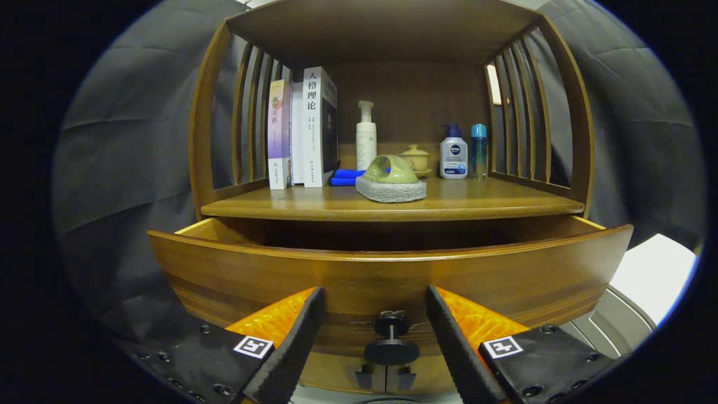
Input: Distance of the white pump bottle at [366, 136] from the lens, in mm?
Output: The camera is 450 millimeters from the white pump bottle at [366, 136].
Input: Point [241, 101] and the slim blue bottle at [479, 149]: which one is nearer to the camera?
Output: Point [241, 101] is closer to the camera.
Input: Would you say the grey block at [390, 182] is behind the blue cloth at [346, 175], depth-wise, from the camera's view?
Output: No
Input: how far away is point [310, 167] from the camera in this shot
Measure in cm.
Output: Around 39.8 centimeters.
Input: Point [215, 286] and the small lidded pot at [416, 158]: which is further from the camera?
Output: I'd go with the small lidded pot at [416, 158].
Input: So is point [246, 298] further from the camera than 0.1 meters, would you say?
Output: Yes
